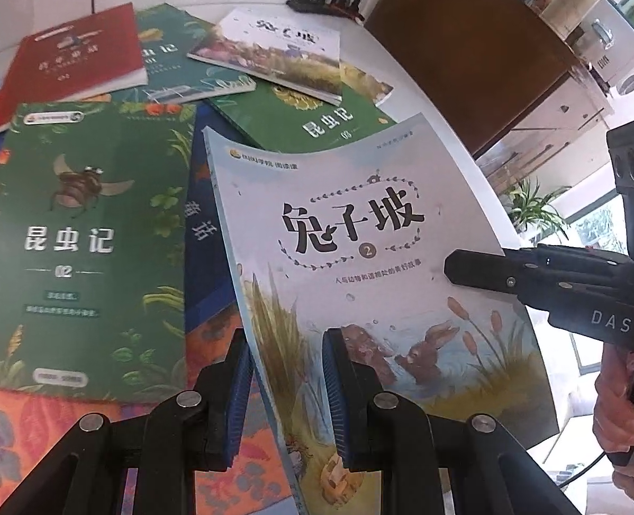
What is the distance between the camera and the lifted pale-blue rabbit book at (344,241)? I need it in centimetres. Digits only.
17.1

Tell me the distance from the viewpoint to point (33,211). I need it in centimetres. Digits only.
15.7

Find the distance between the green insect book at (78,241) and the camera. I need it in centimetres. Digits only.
16.9

